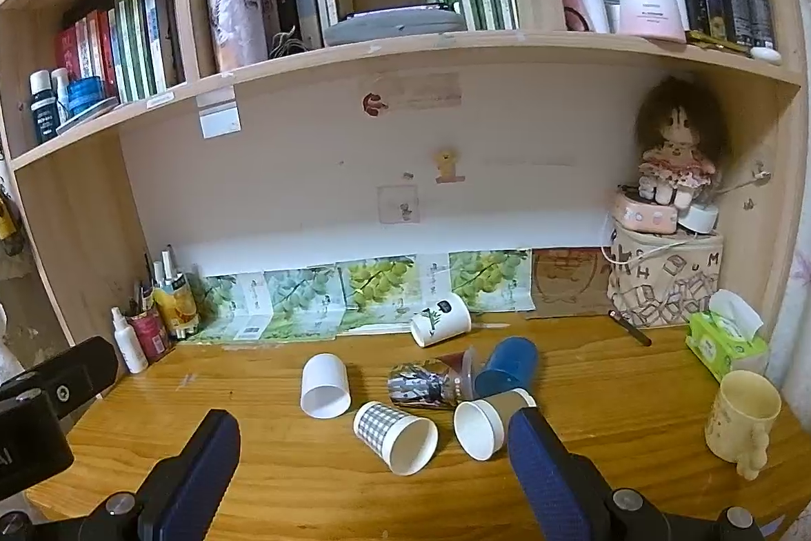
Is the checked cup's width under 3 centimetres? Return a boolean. false
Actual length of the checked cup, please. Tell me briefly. Somewhere around 10.2 centimetres.
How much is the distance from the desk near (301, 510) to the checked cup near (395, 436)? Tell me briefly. Best guess: 14.0 centimetres.
